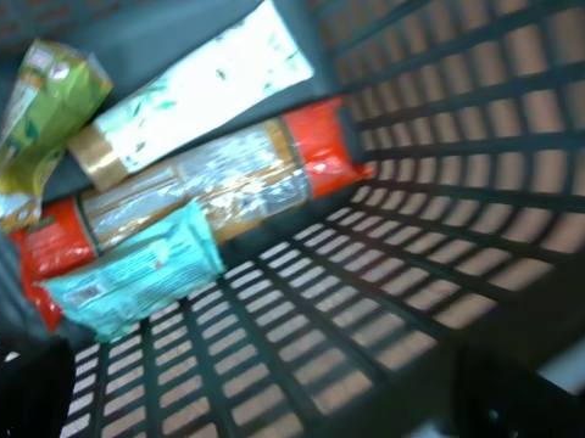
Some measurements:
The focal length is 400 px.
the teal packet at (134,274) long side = 128 millimeters
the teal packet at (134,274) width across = 61 millimeters
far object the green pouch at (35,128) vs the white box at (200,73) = The white box
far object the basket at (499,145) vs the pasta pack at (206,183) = The pasta pack
